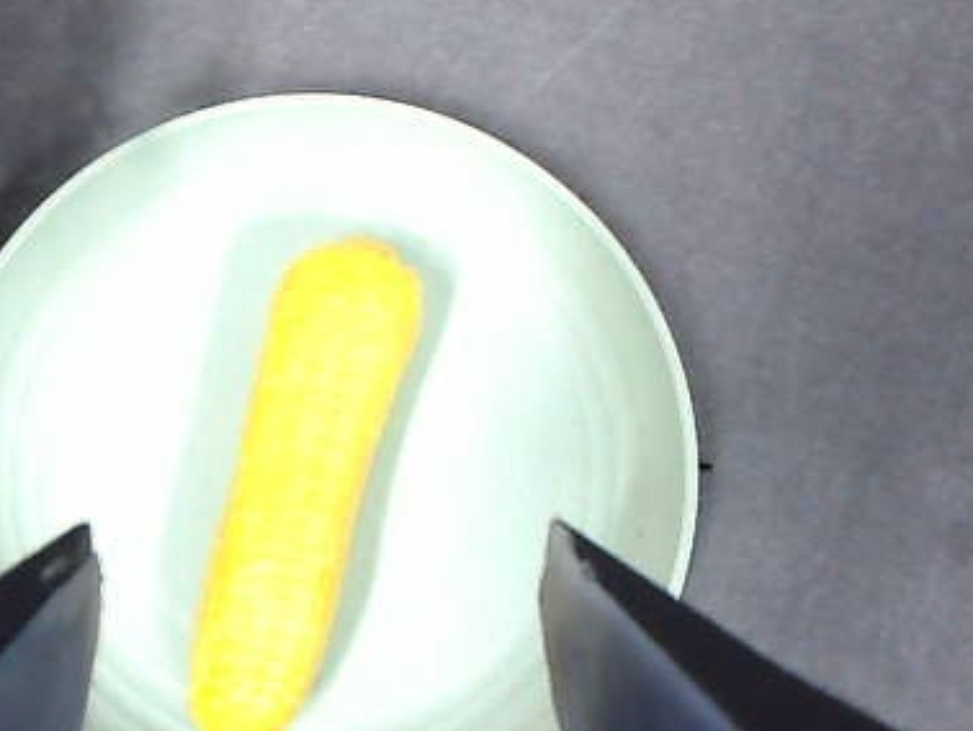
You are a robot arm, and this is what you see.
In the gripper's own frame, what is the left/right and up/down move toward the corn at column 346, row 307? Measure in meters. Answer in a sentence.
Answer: Move the gripper 0.006 meters to the right and 0.029 meters down.
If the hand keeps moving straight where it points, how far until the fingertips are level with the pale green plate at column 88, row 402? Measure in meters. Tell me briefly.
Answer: Around 0.183 meters forward.
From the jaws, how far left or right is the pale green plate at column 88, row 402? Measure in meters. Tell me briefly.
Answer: Best guess: 0.066 meters to the left.
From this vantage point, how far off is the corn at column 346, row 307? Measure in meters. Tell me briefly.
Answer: Estimated at 0.295 meters.
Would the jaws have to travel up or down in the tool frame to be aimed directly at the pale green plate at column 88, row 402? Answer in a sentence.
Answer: Move the gripper down.
